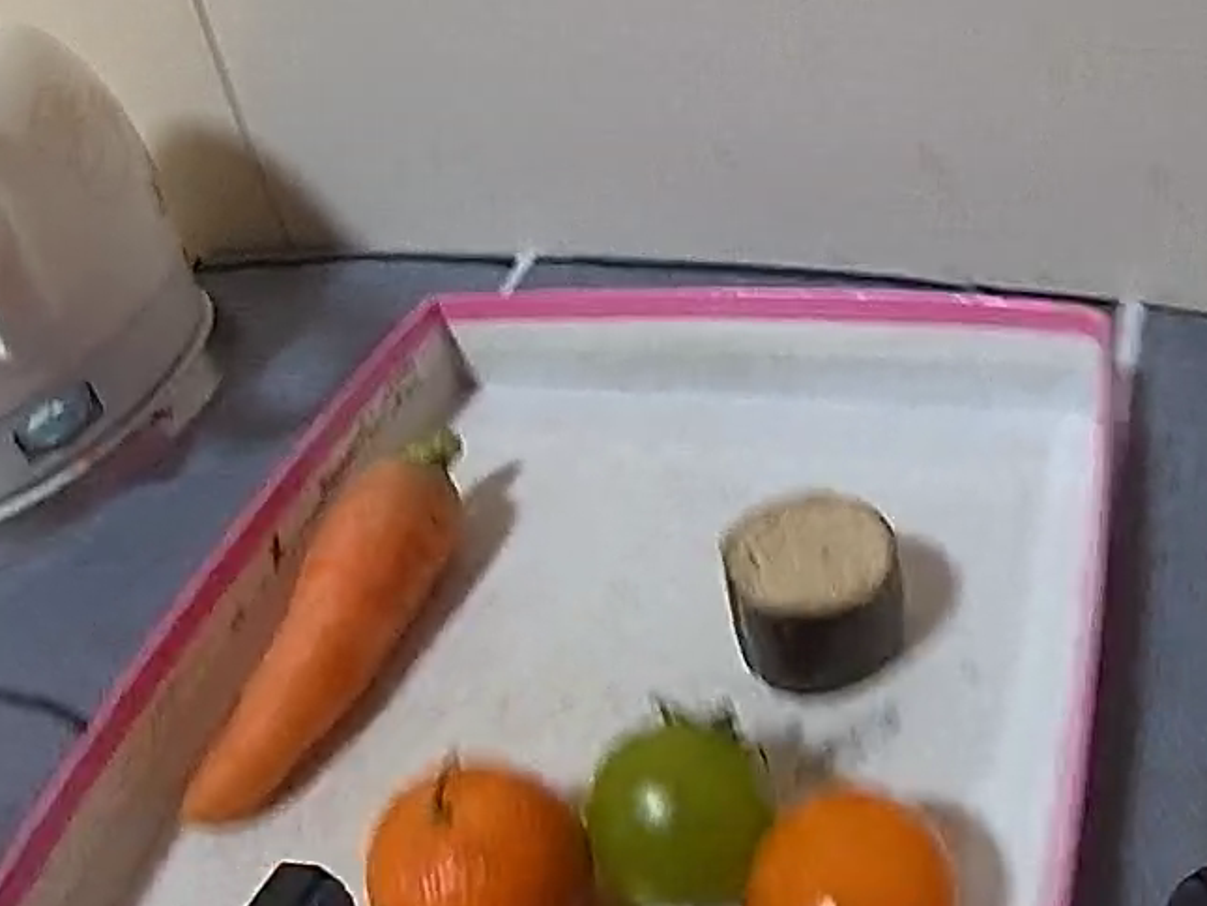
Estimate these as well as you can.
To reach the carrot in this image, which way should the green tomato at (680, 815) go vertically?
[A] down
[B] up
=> B
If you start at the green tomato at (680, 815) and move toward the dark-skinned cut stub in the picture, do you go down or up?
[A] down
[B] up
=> B
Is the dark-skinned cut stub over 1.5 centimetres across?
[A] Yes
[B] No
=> A
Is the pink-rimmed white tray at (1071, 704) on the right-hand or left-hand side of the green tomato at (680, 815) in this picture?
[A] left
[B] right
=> B
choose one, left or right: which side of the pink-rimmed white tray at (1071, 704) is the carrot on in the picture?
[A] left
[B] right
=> A
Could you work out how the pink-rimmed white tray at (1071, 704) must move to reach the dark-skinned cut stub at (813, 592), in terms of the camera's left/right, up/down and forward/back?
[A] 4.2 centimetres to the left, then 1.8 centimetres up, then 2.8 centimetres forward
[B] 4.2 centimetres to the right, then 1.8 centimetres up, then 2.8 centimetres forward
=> A
